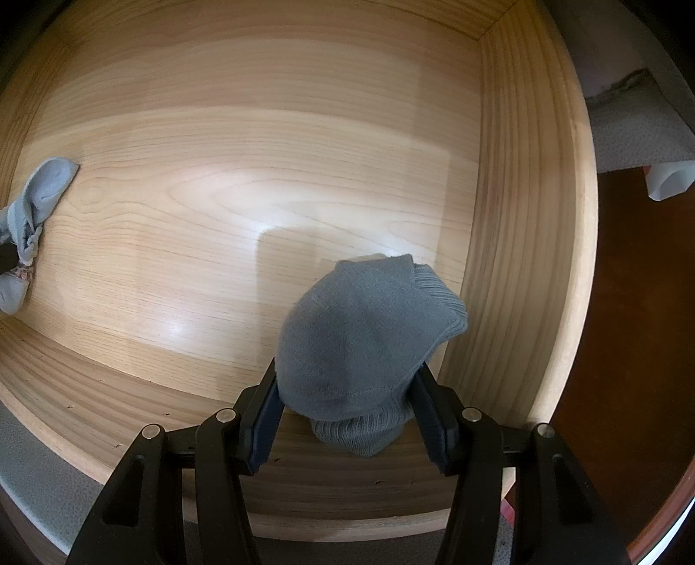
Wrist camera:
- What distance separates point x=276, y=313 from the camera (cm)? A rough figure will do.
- It's 14 centimetres away.
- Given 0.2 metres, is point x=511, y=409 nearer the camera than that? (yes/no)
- Yes
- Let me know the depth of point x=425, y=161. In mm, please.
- The depth is 137 millimetres.
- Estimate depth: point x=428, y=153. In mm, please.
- Depth: 136 millimetres.
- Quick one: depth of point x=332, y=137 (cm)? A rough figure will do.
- I'd estimate 13 centimetres.
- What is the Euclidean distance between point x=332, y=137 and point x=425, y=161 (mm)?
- Best guess: 55 millimetres.
